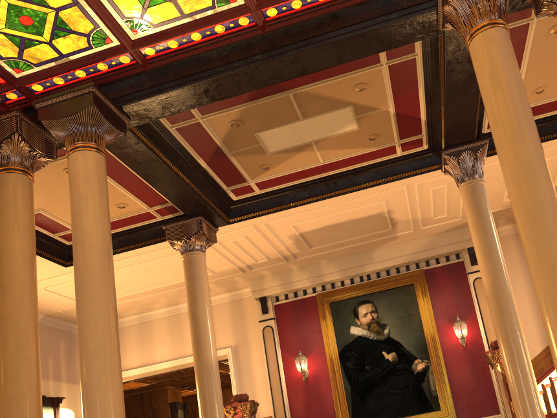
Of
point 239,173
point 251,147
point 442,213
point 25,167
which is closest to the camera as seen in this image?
point 25,167

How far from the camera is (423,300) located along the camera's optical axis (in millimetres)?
12166

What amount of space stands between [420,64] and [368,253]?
6472mm

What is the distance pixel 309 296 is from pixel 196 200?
550 cm

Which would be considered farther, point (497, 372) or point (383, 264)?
point (383, 264)

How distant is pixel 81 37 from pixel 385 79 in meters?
3.27

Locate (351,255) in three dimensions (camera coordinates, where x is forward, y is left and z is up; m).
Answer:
(12.72, -1.67, -1.04)

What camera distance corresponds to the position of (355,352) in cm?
1221

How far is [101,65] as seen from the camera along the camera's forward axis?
6.09 meters

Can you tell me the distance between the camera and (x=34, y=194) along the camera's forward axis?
26.8 ft

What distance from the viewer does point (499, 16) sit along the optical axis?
5057mm

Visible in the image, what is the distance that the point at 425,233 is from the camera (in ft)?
40.0

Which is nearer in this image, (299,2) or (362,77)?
(299,2)

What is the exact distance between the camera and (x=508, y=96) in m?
4.72

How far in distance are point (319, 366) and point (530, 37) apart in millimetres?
8179

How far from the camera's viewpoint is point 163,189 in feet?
25.9

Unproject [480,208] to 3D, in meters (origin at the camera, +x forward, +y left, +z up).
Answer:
(7.66, -2.78, 0.02)

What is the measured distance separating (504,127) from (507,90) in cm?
32

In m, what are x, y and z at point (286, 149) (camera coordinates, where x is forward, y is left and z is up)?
(8.03, -0.11, 0.80)

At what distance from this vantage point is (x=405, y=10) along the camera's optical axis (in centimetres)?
562

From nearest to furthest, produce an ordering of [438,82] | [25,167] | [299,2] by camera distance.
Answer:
[299,2]
[25,167]
[438,82]

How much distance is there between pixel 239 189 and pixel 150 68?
3016 mm

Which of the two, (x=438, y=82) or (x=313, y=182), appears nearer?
(x=438, y=82)
